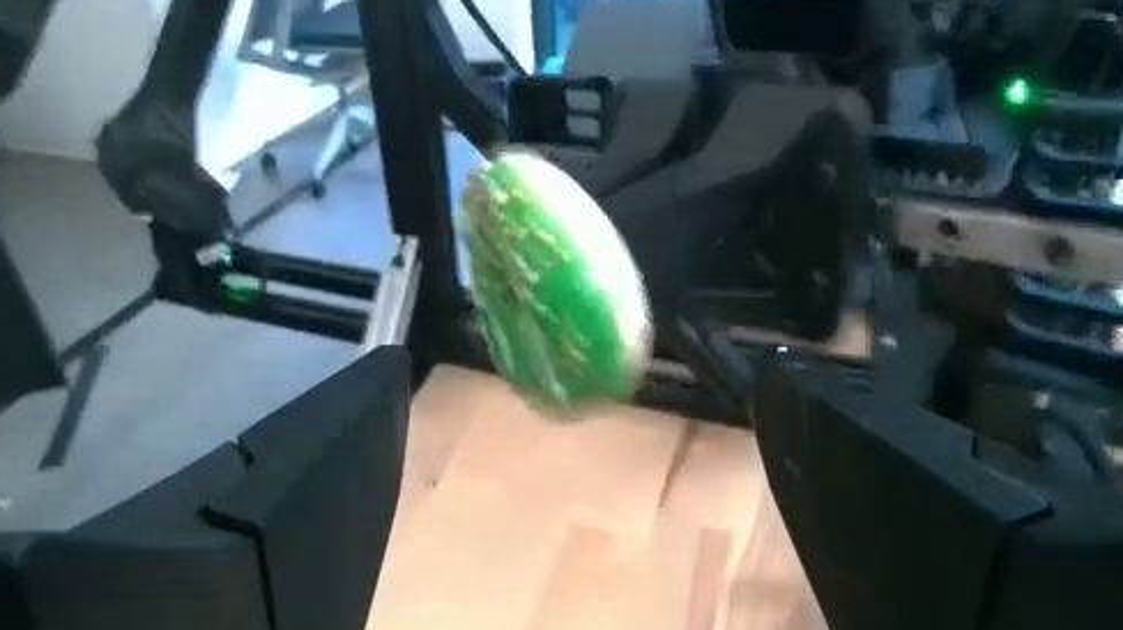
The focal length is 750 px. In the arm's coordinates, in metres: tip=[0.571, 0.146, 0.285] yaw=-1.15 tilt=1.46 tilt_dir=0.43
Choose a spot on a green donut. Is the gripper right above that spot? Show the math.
Green donut: at (555, 279)
Spot straight below the gripper: below the picture
Error right in the picture ≈ -0.004 m
Error up in the picture ≈ 0.015 m
Picture right, in the arm's axes = (cos(yaw), sin(yaw)) = (cos(-1.15), sin(-1.15)) = (0.408, -0.913)
Picture up, in the arm's axes = (-sin(yaw), cos(yaw)) = (0.913, 0.408)
Move = error right × picture right + error up × picture up = -0.004 × (0.408, -0.913) + 0.015 × (0.913, 0.408) = (0.012, 0.010) m
Goal = tip + move = (0.571, 0.146) + (0.012, 0.010) = (0.583, 0.156) m
Distance to move = √(0.012² + 0.010²) = 0.016 m
Lined up (within 0.02 m)? 0.016 < 0.02, so yes
